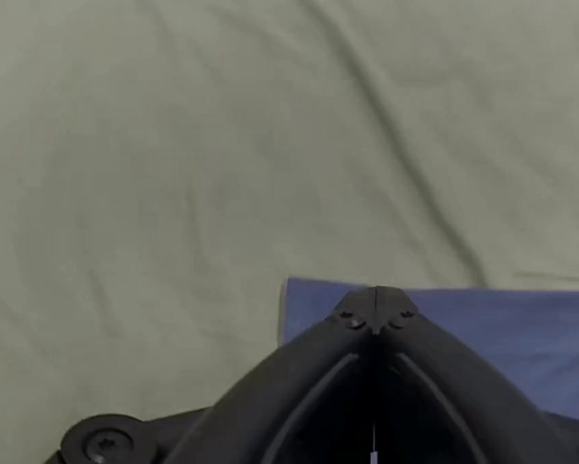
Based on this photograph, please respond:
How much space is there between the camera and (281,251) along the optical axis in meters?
0.25

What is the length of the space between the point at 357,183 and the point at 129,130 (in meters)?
0.19

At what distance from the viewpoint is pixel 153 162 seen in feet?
0.94

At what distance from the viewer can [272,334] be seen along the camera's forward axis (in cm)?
22.8

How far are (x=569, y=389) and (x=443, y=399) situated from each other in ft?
0.64

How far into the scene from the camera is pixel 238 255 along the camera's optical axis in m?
0.25

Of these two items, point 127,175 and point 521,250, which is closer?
point 521,250

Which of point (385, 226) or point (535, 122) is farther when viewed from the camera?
point (535, 122)

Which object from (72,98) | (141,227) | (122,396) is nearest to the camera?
(122,396)

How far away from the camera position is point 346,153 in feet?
0.92

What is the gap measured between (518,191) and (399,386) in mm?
230

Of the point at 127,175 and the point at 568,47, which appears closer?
the point at 127,175

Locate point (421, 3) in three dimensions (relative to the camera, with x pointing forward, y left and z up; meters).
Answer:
(0.371, -0.147, 0.260)

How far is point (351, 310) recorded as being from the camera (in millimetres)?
104

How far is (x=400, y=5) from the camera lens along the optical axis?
0.37m

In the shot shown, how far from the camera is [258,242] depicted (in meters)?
0.25

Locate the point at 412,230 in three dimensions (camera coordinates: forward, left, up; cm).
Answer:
(24.8, -8.0, -0.1)

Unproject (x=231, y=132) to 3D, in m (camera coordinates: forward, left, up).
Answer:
(0.295, 0.047, 0.075)

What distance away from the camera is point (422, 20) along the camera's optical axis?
0.35 metres

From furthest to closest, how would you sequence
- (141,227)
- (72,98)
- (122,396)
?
1. (72,98)
2. (141,227)
3. (122,396)

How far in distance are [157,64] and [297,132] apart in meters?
0.17

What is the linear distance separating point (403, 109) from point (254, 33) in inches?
6.83

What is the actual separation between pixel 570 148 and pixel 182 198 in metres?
0.32
